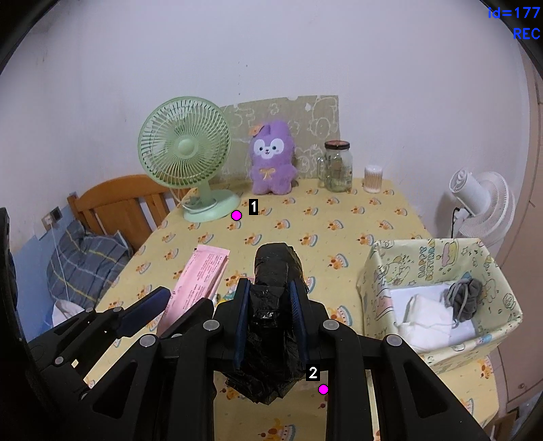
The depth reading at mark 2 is 18 centimetres.
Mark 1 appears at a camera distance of 54 centimetres.
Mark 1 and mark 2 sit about 44 centimetres from each other.
